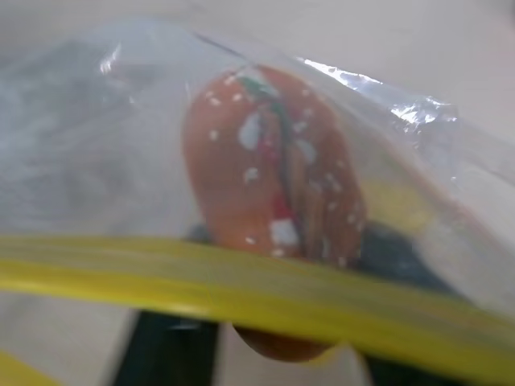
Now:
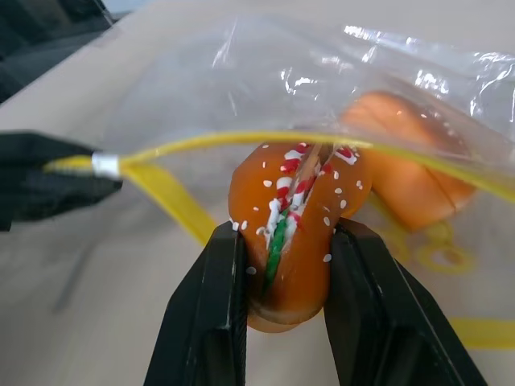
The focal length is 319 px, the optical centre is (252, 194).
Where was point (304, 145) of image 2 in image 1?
moved
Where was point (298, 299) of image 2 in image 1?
moved
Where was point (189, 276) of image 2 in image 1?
on the gripper
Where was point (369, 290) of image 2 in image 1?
on the gripper
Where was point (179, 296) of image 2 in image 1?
on the gripper
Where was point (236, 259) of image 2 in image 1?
on the gripper
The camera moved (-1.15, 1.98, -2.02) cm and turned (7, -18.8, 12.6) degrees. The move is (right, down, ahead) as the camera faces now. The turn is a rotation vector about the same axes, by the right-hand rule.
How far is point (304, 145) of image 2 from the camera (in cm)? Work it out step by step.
Same point in image 1: it moved, so can't triangulate
Depth by eye ≈ 8.9 cm
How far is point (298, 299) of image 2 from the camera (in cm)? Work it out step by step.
Same point in image 1: it moved, so can't triangulate
Depth by eye ≈ 7.1 cm
